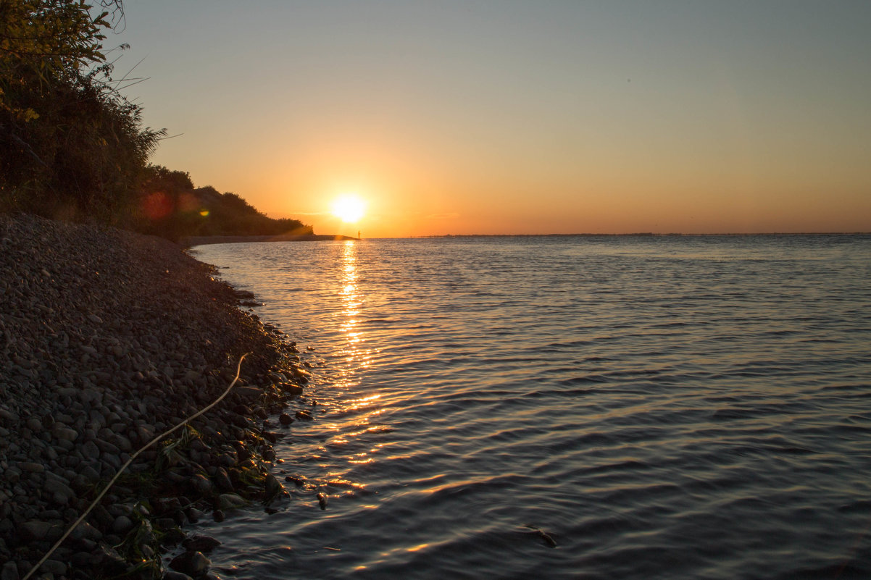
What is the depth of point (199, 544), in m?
5.254
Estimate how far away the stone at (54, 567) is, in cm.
441.4
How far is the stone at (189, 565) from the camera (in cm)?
485.5
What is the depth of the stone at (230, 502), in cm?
603.9
